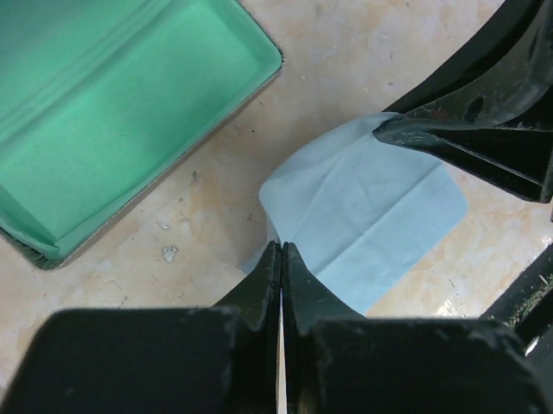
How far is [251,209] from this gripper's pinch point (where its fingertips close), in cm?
4.9

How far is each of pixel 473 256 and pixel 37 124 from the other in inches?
10.37

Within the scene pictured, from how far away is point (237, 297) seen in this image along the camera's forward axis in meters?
0.086

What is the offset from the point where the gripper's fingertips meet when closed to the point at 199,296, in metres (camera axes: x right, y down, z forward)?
(-0.046, 0.030, 0.038)

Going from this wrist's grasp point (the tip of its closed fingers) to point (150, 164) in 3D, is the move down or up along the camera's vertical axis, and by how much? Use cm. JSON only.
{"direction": "up", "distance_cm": 4.2}

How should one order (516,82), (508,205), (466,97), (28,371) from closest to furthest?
(28,371) → (516,82) → (466,97) → (508,205)

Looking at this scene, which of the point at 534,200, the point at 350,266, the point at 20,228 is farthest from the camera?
the point at 350,266

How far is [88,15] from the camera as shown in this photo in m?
0.147

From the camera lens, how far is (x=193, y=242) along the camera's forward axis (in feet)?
0.609

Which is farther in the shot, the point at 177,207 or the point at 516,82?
the point at 177,207

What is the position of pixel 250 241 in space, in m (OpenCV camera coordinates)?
(-0.017, 0.020, 0.191)

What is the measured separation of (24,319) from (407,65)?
0.257m

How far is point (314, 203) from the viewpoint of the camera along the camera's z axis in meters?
0.194

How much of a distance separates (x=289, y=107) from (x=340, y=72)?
0.124ft

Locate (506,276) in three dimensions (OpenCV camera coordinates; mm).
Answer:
(152, 47, 225)

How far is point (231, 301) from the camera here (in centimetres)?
8.4

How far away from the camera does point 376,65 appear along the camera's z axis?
203 mm

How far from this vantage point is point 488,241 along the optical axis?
0.221 metres

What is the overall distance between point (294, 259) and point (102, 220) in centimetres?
10.2

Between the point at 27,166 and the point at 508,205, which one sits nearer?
the point at 27,166

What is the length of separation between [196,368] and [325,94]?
0.618 feet

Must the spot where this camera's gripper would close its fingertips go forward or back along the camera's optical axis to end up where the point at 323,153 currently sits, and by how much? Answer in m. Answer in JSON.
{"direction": "forward", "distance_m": 0.034}

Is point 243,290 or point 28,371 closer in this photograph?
point 28,371

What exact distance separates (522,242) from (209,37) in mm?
238

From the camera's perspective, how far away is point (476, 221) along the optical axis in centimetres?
21.9

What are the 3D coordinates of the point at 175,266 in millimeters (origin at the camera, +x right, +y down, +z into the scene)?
(-57, 33, 184)

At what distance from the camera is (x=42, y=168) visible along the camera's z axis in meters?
0.169
